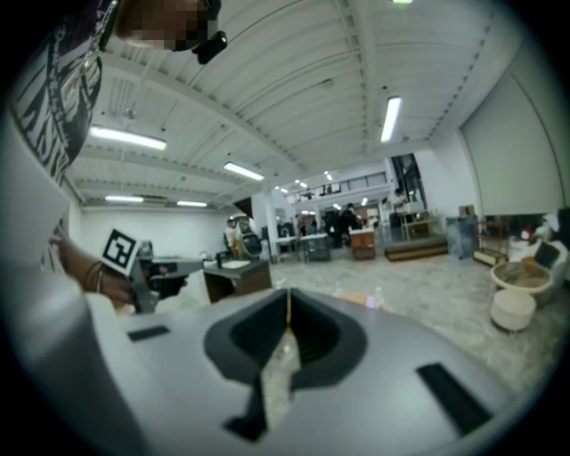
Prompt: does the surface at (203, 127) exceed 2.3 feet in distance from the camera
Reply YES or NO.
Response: YES

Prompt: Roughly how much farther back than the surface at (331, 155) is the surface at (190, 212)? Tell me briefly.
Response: Estimated 5.6 feet.

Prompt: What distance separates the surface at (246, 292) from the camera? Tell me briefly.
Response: Looks like 4.1 feet.

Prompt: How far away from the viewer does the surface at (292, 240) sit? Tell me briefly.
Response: I'd estimate 14.7 feet.

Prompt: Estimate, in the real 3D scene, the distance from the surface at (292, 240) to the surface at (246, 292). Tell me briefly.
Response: Roughly 10.8 feet in a straight line.

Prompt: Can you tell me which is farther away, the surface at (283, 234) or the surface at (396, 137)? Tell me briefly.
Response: Farther: the surface at (283, 234)

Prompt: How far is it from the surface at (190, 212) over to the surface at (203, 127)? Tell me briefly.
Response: Somewhere around 15.2 feet.

